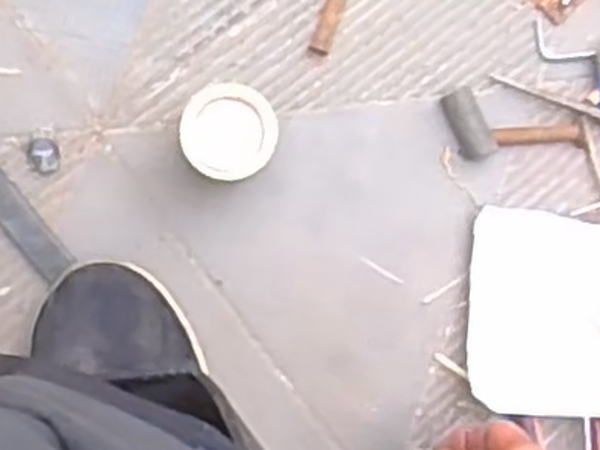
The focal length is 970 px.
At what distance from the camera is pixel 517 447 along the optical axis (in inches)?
19.77

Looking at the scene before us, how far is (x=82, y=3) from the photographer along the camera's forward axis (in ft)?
1.900

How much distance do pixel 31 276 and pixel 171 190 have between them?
9.7 centimetres

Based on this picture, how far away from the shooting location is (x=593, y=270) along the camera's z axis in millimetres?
610

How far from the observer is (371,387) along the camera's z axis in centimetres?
62.0

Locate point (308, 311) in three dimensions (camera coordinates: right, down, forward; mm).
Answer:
(5, 53, 609)

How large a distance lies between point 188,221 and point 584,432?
0.279 metres

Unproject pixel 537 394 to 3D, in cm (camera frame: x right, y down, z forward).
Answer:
(14.6, 10.3, 60.4)

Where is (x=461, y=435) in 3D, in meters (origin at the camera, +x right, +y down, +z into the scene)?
(0.089, 0.114, 0.542)

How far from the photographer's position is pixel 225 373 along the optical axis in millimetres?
596

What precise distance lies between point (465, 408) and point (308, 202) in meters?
0.163

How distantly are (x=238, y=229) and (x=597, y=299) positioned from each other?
0.750 ft

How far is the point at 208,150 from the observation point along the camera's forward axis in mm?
534

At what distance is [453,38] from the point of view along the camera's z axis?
0.615 metres

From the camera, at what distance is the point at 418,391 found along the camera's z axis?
0.622m

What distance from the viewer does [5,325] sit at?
22.72 inches

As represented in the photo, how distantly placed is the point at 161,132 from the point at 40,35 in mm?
93
